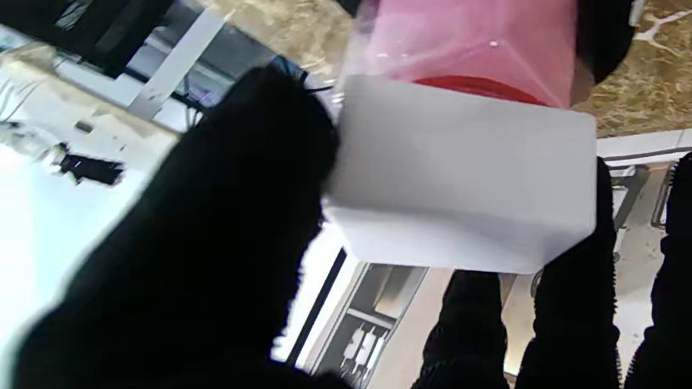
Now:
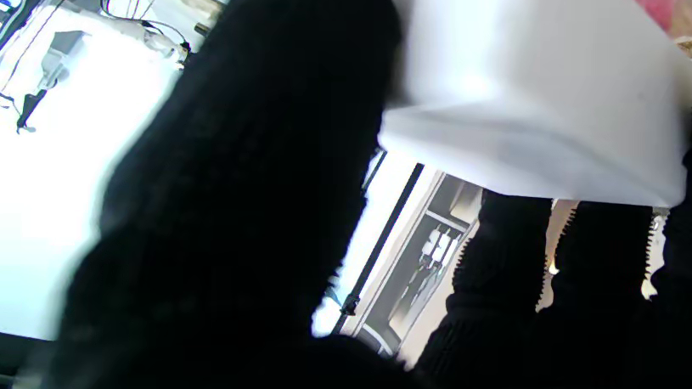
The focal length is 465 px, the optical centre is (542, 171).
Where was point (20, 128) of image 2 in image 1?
out of view
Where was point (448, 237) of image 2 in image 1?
[373, 336]
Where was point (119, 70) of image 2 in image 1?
out of view
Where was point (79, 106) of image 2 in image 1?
out of view
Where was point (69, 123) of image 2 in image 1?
out of view
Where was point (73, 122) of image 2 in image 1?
out of view
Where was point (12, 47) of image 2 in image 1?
out of view
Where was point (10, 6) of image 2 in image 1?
out of view
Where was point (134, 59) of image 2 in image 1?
out of view
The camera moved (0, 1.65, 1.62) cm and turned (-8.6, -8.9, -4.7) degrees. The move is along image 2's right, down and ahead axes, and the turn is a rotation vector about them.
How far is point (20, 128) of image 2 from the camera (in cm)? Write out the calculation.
Match in image 1: out of view, so can't triangulate
Estimated depth ≈ 241.8 cm
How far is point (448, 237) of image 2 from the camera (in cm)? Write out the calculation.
Match in image 1: (373, 336)
Lens distortion: small
Without the rotation = (373, 336) rotated by (8.6, 8.9, 4.7) degrees = (447, 245)
Parallax in y = 245 − 237 = 8 px, too small to triangulate
Estimated depth ≈ 93.8 cm
